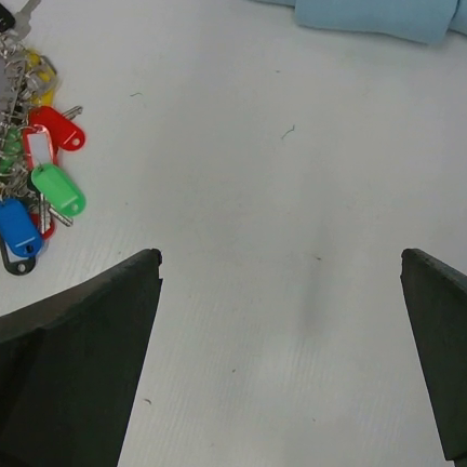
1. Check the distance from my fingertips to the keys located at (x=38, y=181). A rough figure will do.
about 26 cm
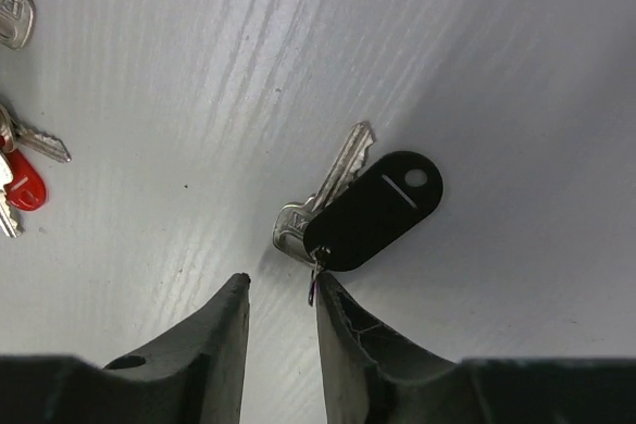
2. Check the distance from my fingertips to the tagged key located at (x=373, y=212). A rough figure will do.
about 4 cm
